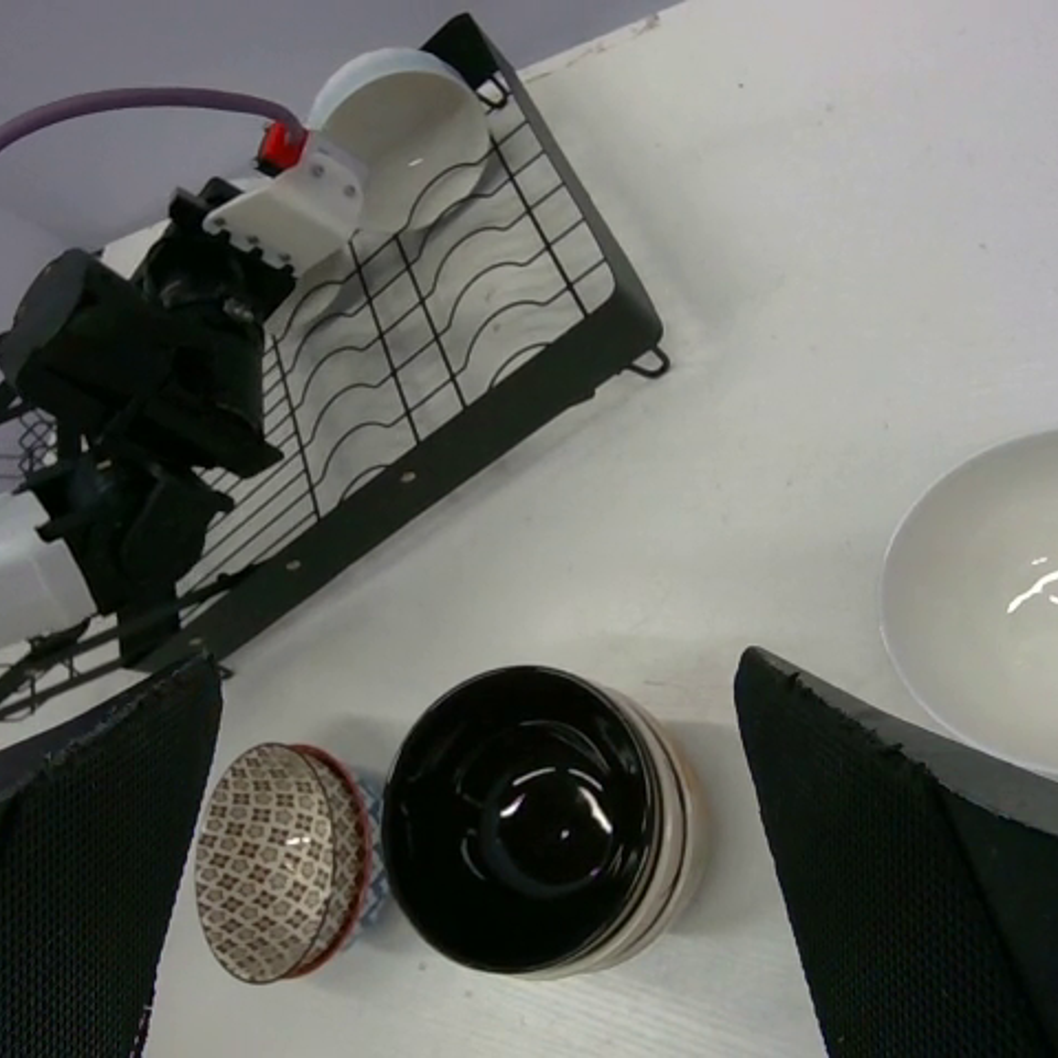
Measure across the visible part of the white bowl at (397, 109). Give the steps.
Actual span ≈ 11.0 cm
Edge pixels: (365, 56), (444, 211)
Apparent span = √((444 − 365)² + (211 − 56)²) = 174 px
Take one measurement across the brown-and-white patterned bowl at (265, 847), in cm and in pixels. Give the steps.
Actual span ≈ 11.6 cm
Edge pixels: (265, 746), (265, 981)
Apparent span = 981 − 746 = 235 px
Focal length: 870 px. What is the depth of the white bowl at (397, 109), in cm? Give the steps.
Distance from the camera = focal length × actual span / apparent span = 870 × 11.0 / 174 = 55.0 cm
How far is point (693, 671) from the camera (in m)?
0.410
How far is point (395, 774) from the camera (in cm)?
35.3
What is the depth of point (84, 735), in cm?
10.1
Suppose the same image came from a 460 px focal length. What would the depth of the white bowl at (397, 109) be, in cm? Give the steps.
Distance from the camera = focal length × actual span / apparent span = 460 × 11.0 / 174 = 29.1 cm
